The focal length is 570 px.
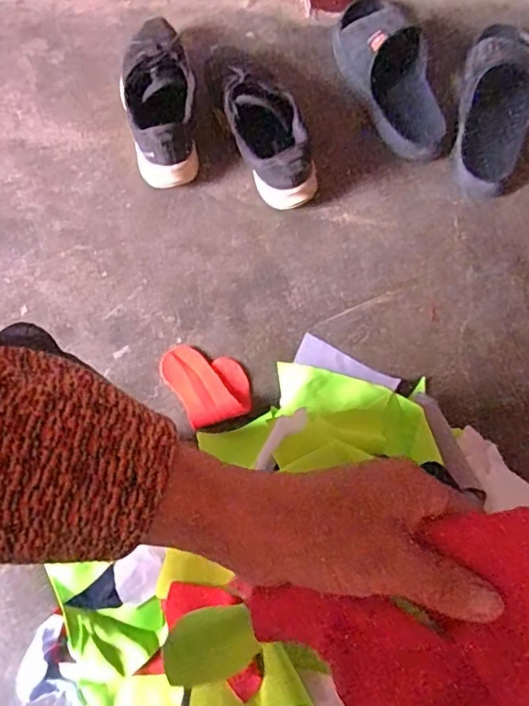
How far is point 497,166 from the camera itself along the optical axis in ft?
2.750

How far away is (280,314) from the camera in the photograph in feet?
2.563

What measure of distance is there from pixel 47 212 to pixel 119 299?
6.67 inches

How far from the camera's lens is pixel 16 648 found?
2.133 ft

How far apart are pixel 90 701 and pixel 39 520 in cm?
52.4

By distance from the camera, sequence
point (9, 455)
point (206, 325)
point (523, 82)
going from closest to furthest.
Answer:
1. point (9, 455)
2. point (206, 325)
3. point (523, 82)

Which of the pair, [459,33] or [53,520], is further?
[459,33]

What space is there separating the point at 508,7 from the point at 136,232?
27.09 inches

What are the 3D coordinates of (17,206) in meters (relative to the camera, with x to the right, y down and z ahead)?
(-0.355, -0.210, 0.812)

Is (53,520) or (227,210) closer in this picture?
(53,520)

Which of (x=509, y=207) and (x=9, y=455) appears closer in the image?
(x=9, y=455)

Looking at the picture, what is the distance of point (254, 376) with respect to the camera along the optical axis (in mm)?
750

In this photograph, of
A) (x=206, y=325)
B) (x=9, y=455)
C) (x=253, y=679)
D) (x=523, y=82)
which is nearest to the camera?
(x=9, y=455)

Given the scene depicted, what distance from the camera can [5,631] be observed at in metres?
0.652

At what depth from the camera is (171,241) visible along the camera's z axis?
31.63 inches

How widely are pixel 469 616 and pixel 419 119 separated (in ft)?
2.496

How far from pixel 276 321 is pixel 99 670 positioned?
483mm

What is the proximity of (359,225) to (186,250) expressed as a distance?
250mm

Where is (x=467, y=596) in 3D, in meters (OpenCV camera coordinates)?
(0.085, 0.103, 0.236)

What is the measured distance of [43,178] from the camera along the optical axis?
2.701 ft

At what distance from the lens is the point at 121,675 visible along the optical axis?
63.0cm

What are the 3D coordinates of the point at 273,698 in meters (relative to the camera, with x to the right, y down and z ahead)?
(0.008, 0.310, 0.494)

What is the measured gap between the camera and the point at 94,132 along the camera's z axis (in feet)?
2.785
